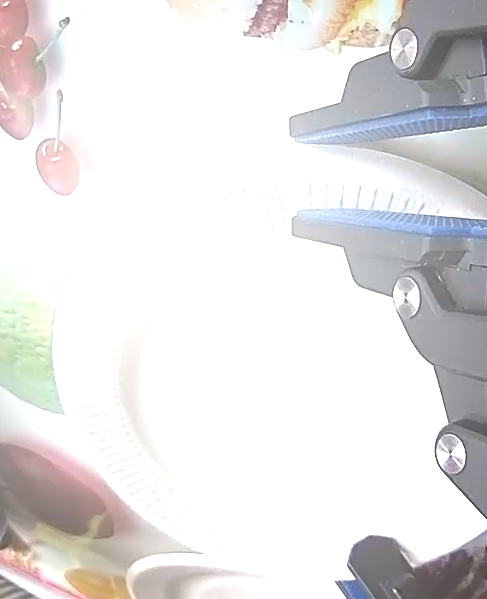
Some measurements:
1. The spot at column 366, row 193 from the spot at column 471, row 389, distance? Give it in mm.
63
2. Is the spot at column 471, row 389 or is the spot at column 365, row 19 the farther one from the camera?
spot at column 365, row 19
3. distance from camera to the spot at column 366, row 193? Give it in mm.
124
